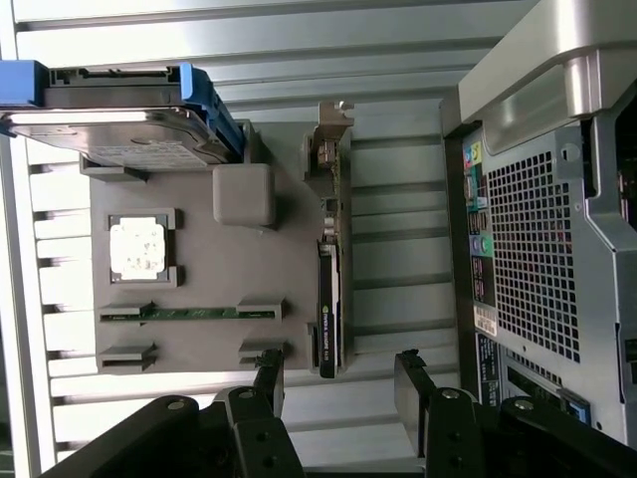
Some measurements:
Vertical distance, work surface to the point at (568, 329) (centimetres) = 13.0
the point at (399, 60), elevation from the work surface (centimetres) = 0.0
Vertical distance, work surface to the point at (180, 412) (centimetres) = 24.2
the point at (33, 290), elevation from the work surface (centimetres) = 0.0
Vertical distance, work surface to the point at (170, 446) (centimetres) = 24.5
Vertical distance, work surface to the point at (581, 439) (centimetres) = 25.3
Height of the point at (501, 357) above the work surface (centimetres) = 1.9
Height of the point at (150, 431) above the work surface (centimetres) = 25.0
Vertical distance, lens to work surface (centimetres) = 33.5
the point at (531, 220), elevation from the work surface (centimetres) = 10.6
